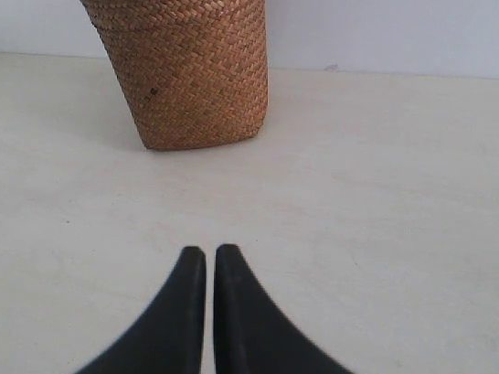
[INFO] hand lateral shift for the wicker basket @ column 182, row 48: 2.8 centimeters left
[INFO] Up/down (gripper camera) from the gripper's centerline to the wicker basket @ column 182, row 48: up
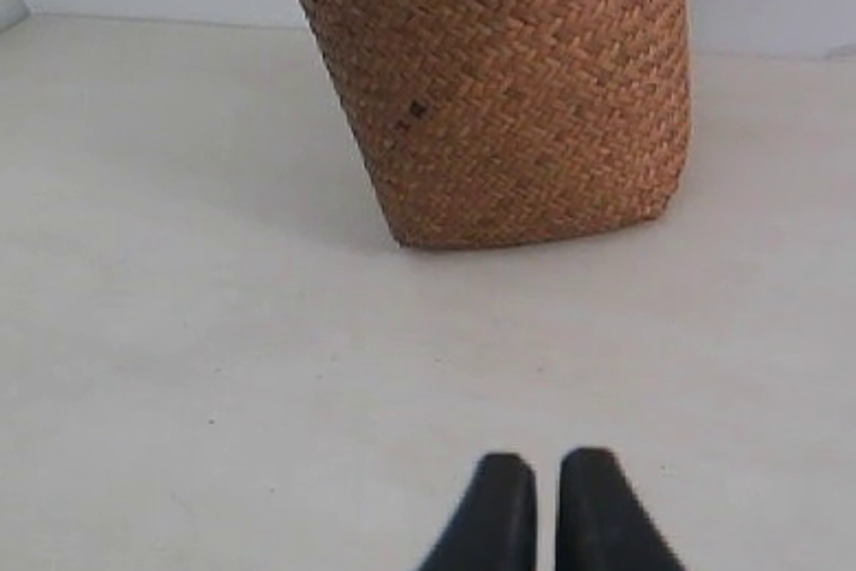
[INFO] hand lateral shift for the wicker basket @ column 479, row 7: 2.8 centimeters left
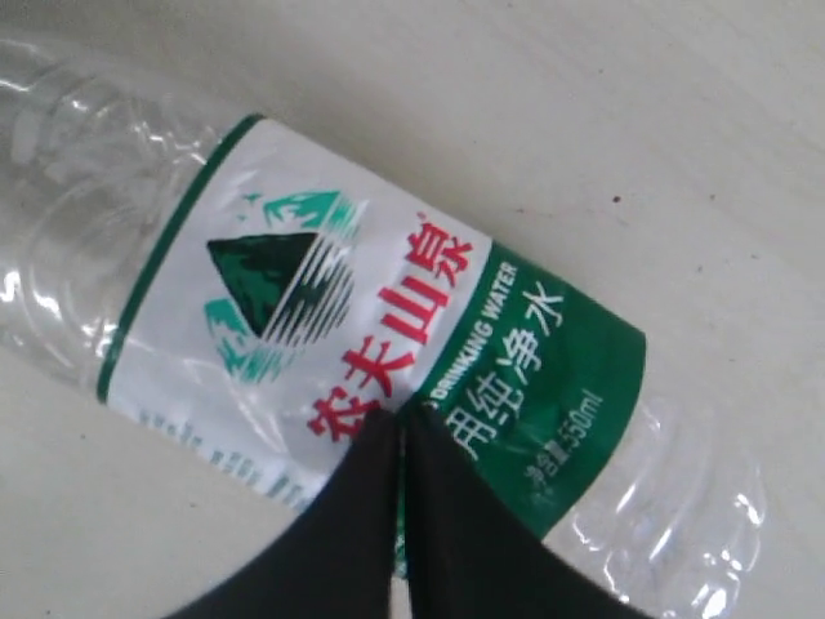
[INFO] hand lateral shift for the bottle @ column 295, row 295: 2.1 centimeters left
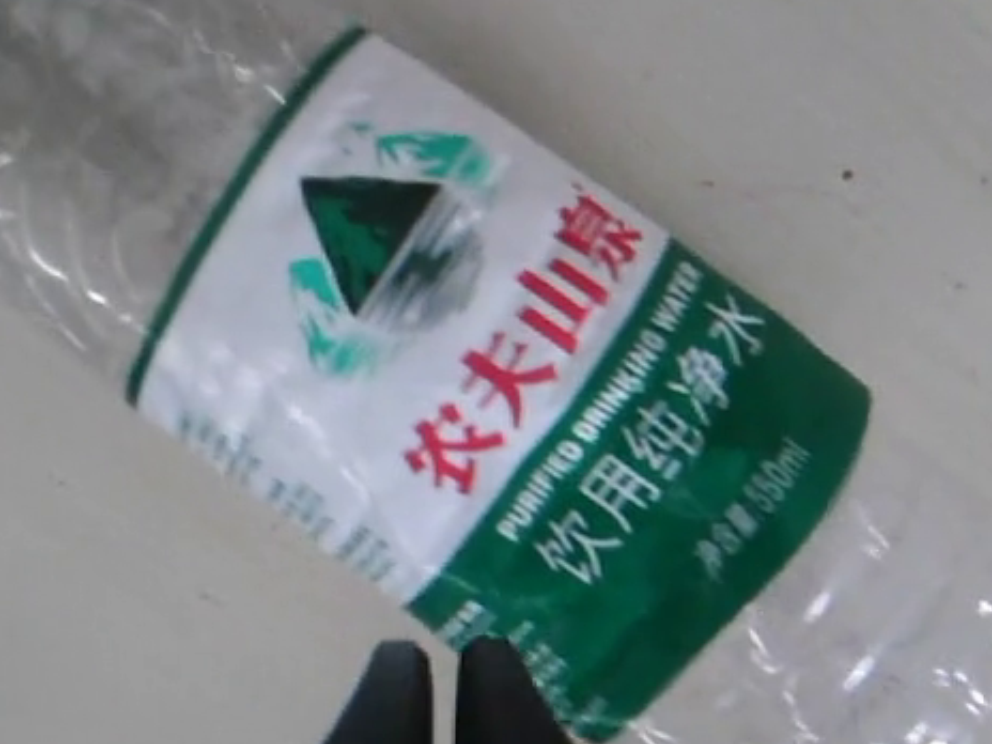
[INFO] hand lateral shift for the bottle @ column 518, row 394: 1.1 centimeters right
